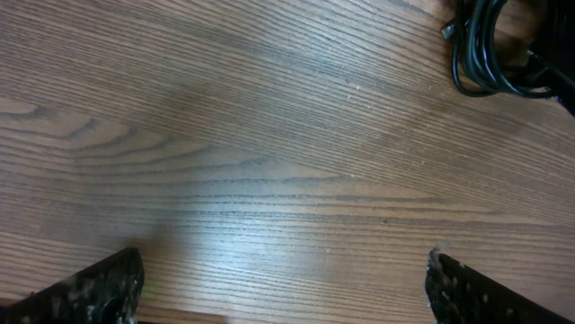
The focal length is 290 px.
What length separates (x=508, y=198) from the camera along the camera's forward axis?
30.0 cm

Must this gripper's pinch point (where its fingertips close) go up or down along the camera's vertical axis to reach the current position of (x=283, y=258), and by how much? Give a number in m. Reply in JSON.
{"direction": "down", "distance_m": 0.063}

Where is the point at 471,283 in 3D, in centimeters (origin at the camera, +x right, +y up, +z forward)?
(4.6, -3.0, 7.3)

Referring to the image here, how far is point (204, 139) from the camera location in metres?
0.25

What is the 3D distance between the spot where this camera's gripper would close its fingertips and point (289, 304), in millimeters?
251

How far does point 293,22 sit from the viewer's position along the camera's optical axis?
22.6 cm

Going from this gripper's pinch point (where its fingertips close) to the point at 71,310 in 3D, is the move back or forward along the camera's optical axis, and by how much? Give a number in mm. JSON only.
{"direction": "back", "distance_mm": 31}

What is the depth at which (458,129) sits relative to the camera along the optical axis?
0.27 meters

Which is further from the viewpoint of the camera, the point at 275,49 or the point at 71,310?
the point at 275,49

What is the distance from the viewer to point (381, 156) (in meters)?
0.27

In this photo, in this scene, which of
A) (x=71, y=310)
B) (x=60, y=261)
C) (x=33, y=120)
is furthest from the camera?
(x=60, y=261)

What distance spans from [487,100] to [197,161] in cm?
26.6

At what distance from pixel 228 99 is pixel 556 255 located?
401 mm

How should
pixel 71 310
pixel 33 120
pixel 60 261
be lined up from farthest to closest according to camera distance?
pixel 60 261 → pixel 33 120 → pixel 71 310

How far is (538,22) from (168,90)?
1.030ft

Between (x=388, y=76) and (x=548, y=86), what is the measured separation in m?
0.12

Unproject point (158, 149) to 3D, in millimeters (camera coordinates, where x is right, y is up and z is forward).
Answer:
(-111, 11, 247)

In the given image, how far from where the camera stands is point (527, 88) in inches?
9.17

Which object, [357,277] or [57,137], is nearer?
[57,137]

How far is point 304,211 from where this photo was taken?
0.920ft

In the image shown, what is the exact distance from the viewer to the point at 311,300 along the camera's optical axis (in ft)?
1.04

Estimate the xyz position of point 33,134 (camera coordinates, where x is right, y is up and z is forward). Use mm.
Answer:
(-206, 23, 233)

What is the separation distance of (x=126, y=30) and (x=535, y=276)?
19.22 inches

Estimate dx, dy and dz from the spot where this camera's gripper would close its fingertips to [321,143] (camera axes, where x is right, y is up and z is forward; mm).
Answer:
(30, 51, 165)

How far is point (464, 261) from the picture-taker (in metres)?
0.32

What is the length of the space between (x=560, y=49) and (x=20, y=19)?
1.234 ft

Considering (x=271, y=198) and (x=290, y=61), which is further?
(x=271, y=198)
